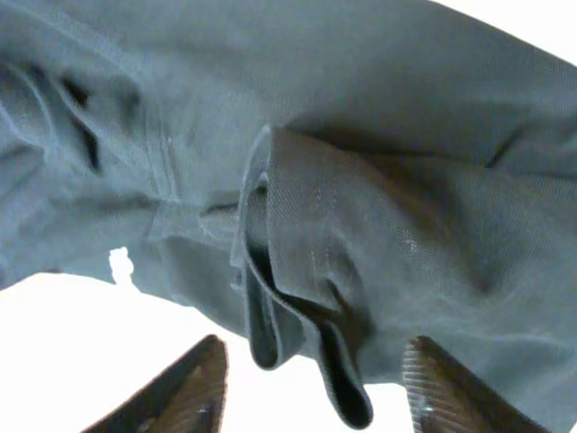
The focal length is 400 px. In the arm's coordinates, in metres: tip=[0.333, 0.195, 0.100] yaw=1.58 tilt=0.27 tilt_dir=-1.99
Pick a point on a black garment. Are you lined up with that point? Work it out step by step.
Black garment: at (450, 204)
Where the gripper would land: (350, 264)
Offset right in the picture ~ 0.032 m
Offset up in the picture ~ 0.023 m
Picture right, in the arm's axes = (cos(yaw), sin(yaw)) = (cos(1.58), sin(1.58)) = (-0.009, 1.000)
Picture up, in the arm's axes = (-sin(yaw), cos(yaw)) = (-1.000, -0.009)
Move = offset right * picture right + offset up * picture up = 0.032 * (-0.009, 1.000) + 0.023 * (-1.000, -0.009) = (-0.023, 0.032) m
New position = tip + move = (0.333, 0.195) + (-0.023, 0.032) = (0.310, 0.227) m
Length of the move = sqrt((-0.023)**2 + 0.032**2) = 0.039 m
Lined up (within 0.02 m)? 0.039 >= 0.02, so no
